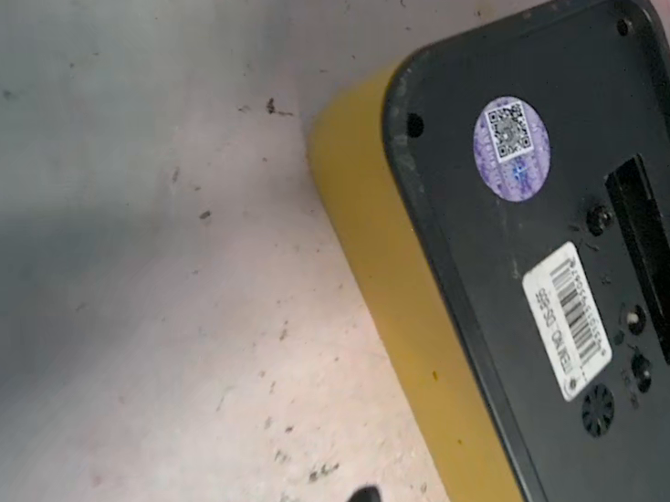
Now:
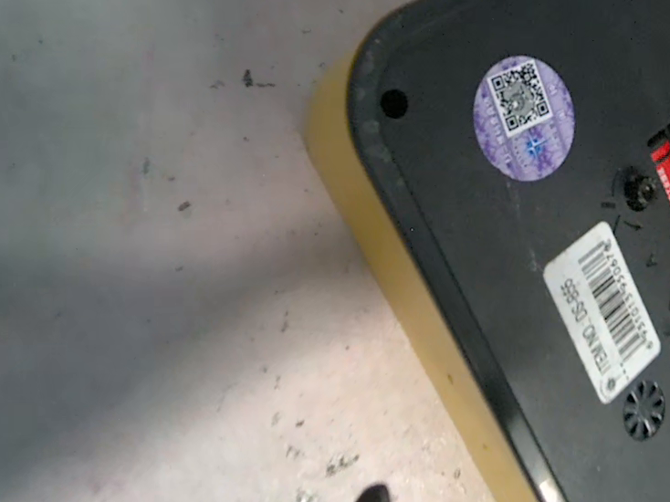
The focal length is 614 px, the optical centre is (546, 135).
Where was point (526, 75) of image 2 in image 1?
[514, 113]
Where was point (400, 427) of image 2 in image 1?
[377, 439]
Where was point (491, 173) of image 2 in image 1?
[485, 192]
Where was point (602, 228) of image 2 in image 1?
[569, 247]
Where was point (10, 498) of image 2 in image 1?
[13, 486]
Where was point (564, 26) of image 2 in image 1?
[544, 76]
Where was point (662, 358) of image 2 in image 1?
[613, 364]
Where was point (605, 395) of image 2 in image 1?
[568, 393]
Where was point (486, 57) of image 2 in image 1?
[485, 95]
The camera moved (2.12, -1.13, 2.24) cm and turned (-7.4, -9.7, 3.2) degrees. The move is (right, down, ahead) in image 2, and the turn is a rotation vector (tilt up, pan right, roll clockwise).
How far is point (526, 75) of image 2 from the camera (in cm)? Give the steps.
Match in image 1: (514, 113)
Lens distortion: small
Corrected for the turn = (514, 113) rotated by (7.4, 9.7, -3.2) degrees = (615, 31)
Parallax in x = 615 - 526 = 89 px
Pixels from centre = 615 - 546 = 69 px
Depth = (focal length × move right - pixels from centre × move ahead) / parallax = (614 × 2.12 - 69 × 2.24) / 89 = (1301.68 - 154.56) / 89 = 1147.12 / 89 = 12.9 cm
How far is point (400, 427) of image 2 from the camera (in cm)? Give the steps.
Match in image 1: (377, 439)
Lens distortion: small, but non-square pixels can throw off triangulation
Depth ≈ 13.8 cm
